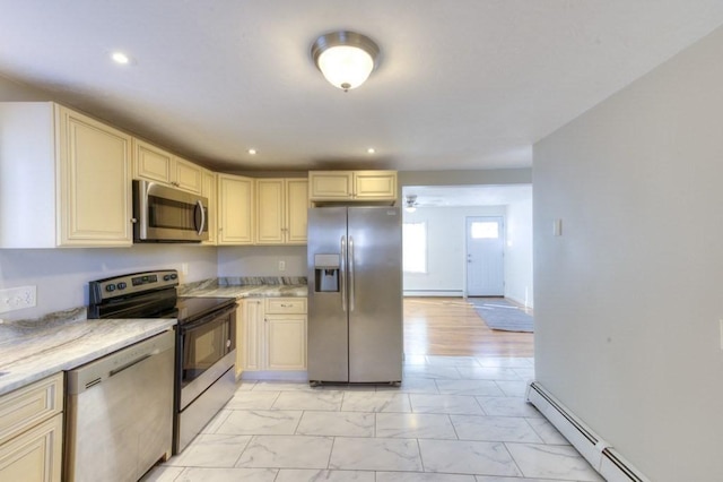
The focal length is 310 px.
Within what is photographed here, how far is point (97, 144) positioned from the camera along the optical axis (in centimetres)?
186

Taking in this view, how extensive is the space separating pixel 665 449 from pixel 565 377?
0.82 m

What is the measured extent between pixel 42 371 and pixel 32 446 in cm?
28

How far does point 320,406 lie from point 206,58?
2630 millimetres

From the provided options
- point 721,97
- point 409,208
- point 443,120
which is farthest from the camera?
point 409,208

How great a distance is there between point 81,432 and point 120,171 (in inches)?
58.5

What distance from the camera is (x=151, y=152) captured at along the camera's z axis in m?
2.31

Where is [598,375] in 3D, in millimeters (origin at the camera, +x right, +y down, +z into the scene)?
(1514, 856, 1991)

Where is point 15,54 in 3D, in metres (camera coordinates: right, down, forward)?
(-1.60, -0.86, 1.43)

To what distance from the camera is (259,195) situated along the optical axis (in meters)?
3.47

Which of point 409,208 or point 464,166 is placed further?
point 409,208

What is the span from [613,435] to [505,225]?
253 inches

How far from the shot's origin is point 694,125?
1384mm

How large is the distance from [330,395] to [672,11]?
3241 mm

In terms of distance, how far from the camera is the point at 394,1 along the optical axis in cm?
112

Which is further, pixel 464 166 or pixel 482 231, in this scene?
pixel 482 231

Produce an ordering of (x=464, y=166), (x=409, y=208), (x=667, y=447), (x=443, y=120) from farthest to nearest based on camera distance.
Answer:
1. (x=409, y=208)
2. (x=464, y=166)
3. (x=443, y=120)
4. (x=667, y=447)

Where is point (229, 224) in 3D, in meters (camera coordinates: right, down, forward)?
(-1.39, -0.17, 3.30)

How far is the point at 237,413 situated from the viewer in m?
2.57

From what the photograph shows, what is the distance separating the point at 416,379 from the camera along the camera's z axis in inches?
127

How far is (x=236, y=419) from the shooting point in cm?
249

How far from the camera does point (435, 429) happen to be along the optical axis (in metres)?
2.35

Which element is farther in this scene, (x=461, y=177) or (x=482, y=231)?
(x=482, y=231)
